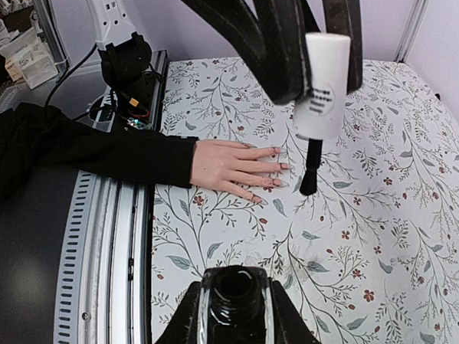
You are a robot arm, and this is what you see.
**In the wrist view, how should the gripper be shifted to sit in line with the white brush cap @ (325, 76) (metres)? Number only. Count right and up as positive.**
(0.024, 0.079)

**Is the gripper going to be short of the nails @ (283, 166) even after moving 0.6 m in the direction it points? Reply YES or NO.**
NO

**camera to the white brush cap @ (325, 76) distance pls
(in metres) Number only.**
0.065

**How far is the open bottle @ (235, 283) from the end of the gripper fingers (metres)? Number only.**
0.020

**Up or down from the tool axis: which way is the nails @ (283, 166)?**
down

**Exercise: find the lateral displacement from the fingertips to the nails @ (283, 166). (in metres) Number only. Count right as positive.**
0.078

